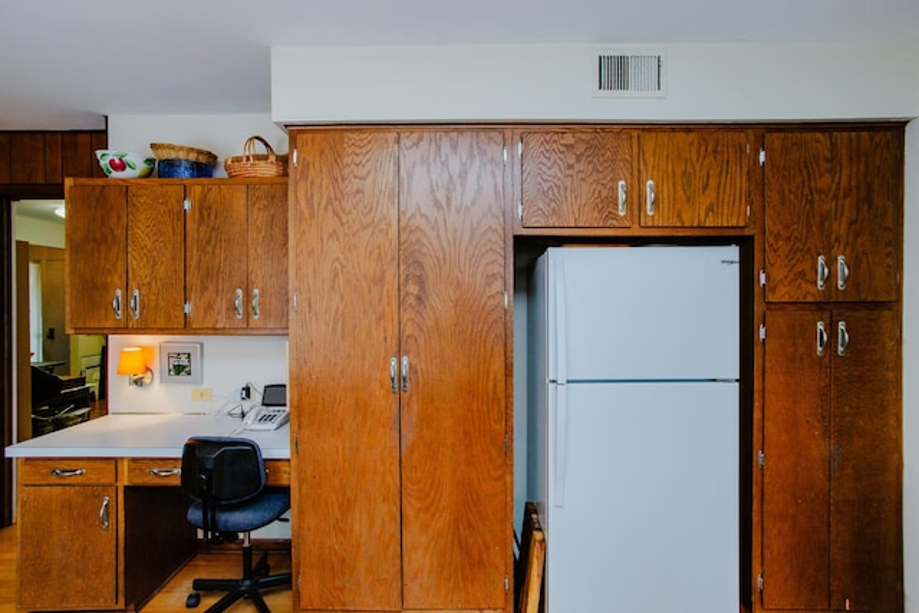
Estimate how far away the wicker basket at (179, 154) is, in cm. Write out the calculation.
Edge pixels: (150, 149), (217, 157)
Real size ~ 35.6 cm
Apparent size = sqrt((217 - 150)**2 + (157 - 149)**2) = 67 px
Focal length ~ 480 px
Depth = focal length * real size / apparent size = 480 * 35.6 / 67 = 255.0 cm
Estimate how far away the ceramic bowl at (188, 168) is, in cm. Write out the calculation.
Edge pixels: (156, 168), (214, 168)
Real size ~ 30.6 cm
Apparent size = 214 - 156 = 58 px
Depth = focal length * real size / apparent size = 480 * 30.6 / 58 = 253.2 cm
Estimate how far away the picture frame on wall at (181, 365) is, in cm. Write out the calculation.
Edge pixels: (159, 363), (203, 363)
Real size ~ 26.0 cm
Apparent size = 203 - 159 = 44 px
Depth = focal length * real size / apparent size = 480 * 26.0 / 44 = 283.6 cm
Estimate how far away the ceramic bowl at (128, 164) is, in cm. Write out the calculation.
Edge pixels: (96, 161), (155, 165)
Real size ~ 30.9 cm
Apparent size = sqrt((155 - 96)**2 + (165 - 161)**2) = 59 px
Depth = focal length * real size / apparent size = 480 * 30.9 / 59 = 251.4 cm
